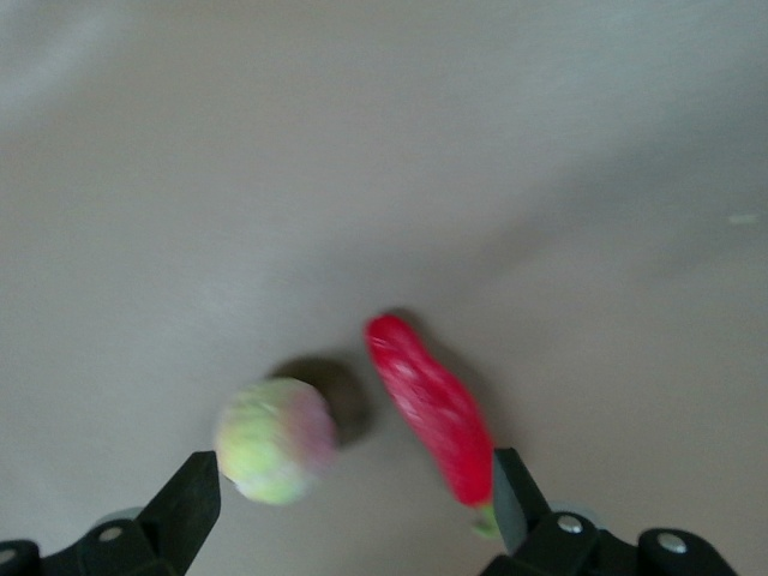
Prompt: How far apart sideways are the gripper tips and the chili, and in what direction, in mm? A rough figure will do.
Response: Right 41 mm

Prompt: Current distance from fingertips to the peach-like fruit, in mm? A rough figure will do.
Response: ~128 mm

Prompt: If we only count the gripper's forward direction, how far is the chili from the fingertips, in mm? A rough figure will do.
Response: ~119 mm

